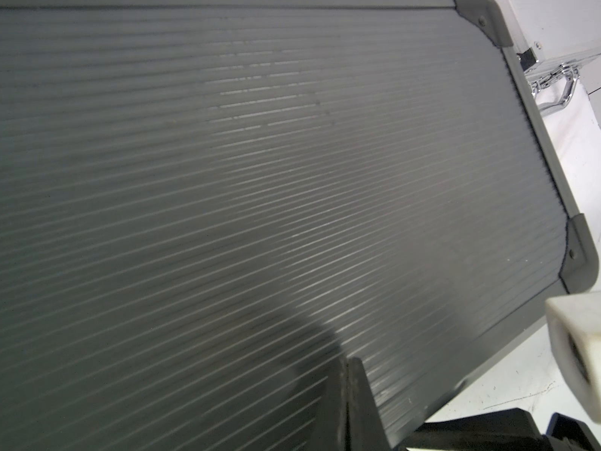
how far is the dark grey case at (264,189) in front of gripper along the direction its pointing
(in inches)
1.3 in

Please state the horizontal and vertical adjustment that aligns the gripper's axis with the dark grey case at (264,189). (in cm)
left by 2.8 cm, up by 5.5 cm

